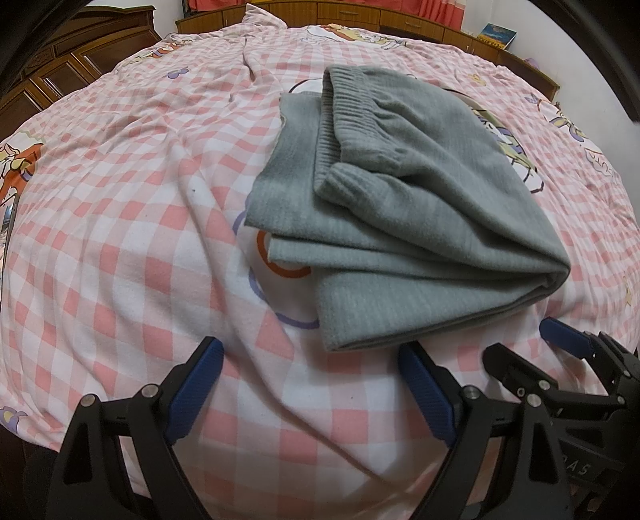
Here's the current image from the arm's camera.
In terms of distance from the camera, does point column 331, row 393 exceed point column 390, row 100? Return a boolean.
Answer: false
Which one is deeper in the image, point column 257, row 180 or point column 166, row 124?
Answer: point column 166, row 124
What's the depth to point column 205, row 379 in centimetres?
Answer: around 8.5 cm
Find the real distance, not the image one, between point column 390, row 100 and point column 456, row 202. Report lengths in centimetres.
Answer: around 8.5 cm
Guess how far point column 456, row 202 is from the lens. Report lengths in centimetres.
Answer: around 8.0 cm
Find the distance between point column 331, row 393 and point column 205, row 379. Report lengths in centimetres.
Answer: around 5.0 cm
